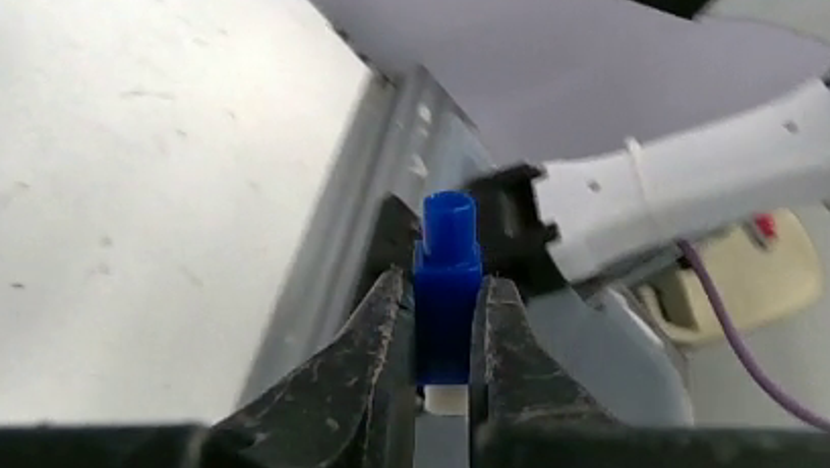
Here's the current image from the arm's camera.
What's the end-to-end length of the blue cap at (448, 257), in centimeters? 3.3 cm
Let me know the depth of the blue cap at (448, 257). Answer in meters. 0.138 m
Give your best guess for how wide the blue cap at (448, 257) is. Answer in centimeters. 1.1 cm
